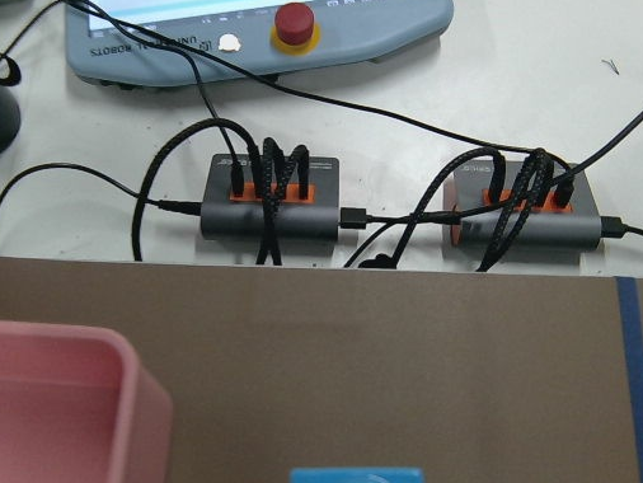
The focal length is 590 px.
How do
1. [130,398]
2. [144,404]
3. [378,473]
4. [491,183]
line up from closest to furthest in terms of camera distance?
[378,473], [130,398], [144,404], [491,183]

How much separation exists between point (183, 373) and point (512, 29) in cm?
39.1

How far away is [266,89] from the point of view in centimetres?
46.8

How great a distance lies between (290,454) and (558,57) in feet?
1.27

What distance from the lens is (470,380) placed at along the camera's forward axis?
289mm

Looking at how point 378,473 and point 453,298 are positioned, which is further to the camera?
point 453,298

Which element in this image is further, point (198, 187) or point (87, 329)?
point (198, 187)

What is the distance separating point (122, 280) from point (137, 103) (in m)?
0.21

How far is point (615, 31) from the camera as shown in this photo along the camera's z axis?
497 mm

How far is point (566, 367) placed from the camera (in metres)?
0.29

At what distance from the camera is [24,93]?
46.5 cm

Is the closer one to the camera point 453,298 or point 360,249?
point 453,298

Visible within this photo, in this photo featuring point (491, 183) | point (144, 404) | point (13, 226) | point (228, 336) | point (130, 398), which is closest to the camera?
point (130, 398)

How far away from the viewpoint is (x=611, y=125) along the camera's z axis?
464 mm

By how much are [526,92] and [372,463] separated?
12.96 inches

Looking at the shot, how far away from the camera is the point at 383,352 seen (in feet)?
0.96

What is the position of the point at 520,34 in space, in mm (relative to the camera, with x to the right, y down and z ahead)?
(165, -171, 494)

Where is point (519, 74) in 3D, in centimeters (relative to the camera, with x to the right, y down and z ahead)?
(15.9, -13.5, 47.9)

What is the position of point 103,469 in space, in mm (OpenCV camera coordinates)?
(-101, 106, 269)

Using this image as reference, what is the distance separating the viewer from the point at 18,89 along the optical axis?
1.529ft

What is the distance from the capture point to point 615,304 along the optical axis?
0.996 ft

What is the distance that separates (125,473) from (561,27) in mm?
481

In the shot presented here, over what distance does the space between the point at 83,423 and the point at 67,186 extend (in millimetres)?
220
